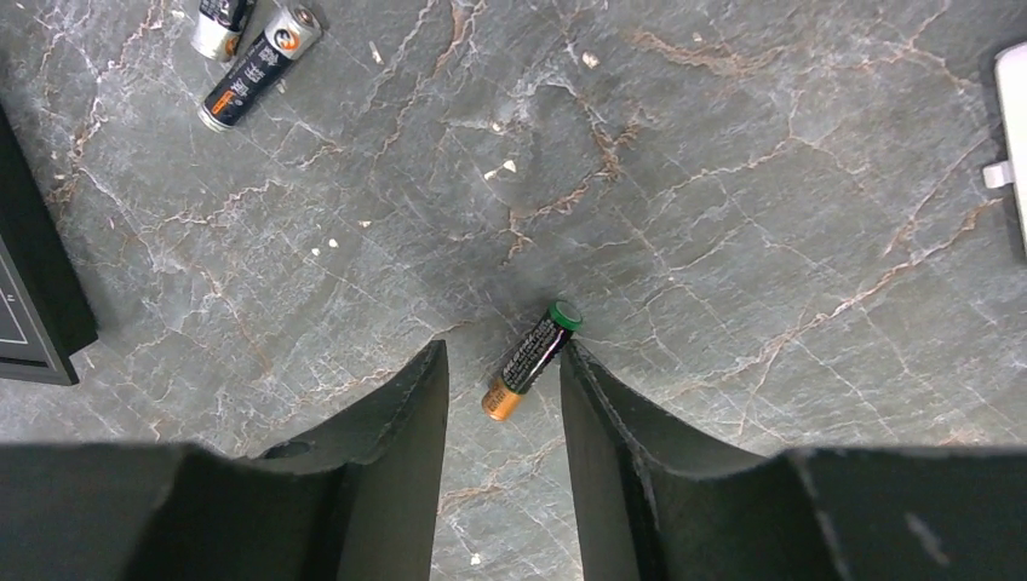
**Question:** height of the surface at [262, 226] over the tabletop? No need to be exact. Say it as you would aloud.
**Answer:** zero centimetres

